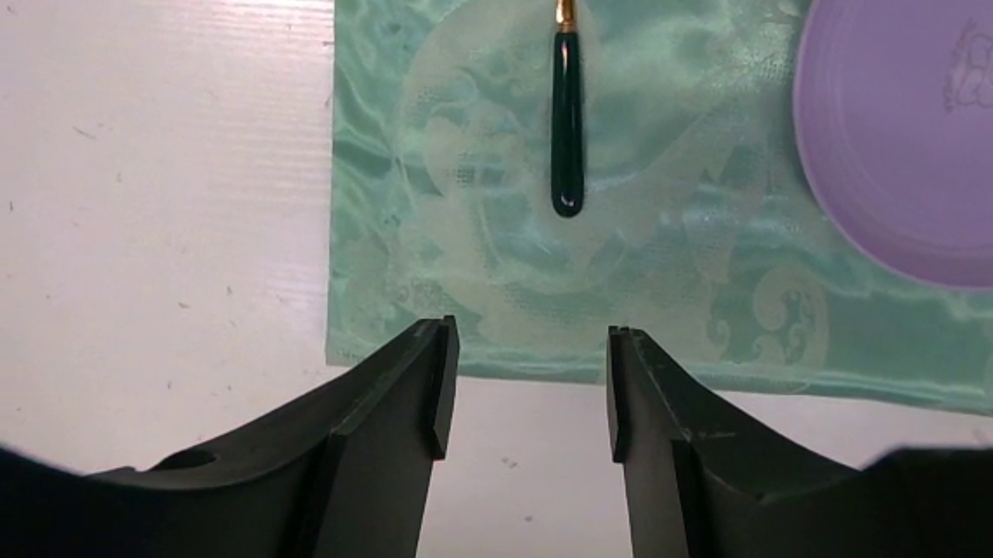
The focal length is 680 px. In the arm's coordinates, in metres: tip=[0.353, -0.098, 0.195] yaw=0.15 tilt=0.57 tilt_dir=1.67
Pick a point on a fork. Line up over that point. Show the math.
Fork: pixel (562, 99)
Spot straight below the gripper: (532, 181)
Gap right in the picture ≈ 0.014 m
Gap up in the picture ≈ 0.038 m
Picture right, in the arm's axes = (cos(yaw), sin(yaw)) = (cos(0.15), sin(0.15)) = (0.989, 0.149)
Picture up, in the arm's axes = (-sin(yaw), cos(yaw)) = (-0.149, 0.989)
Move = gap right × picture right + gap up × picture up = 0.014 × (0.989, 0.149) + 0.038 × (-0.149, 0.989) = (0.008, 0.040) m
New position = tip + move = (0.353, -0.098) + (0.008, 0.040) = (0.361, -0.058) m
Length of the move = √(0.008² + 0.040²) = 0.041 m
Lined up before the move (within 0.02 m)? 0.041 ≥ 0.02, so no
